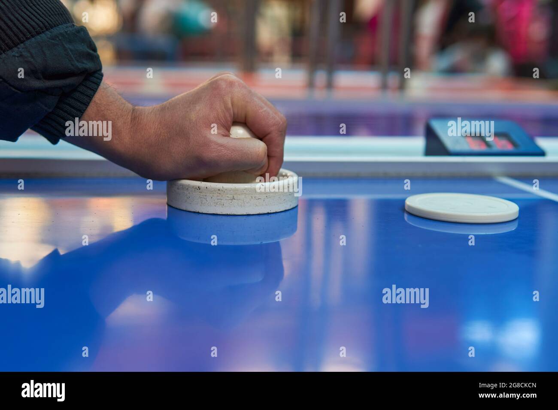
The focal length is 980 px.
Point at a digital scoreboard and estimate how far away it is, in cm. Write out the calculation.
Location: (477, 138)
Endpoints: (426, 134), (543, 152)
Size in pixels = sqrt((543 - 426)**2 + (152 - 134)**2) = 118 px
Real size ~ 14.0 cm
Distance from the camera = focal length * real size / size in pixels = 980 * 14.0 / 118 = 116.3 cm
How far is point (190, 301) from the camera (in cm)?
67.0
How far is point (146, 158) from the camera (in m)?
0.876
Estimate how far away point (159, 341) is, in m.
0.616
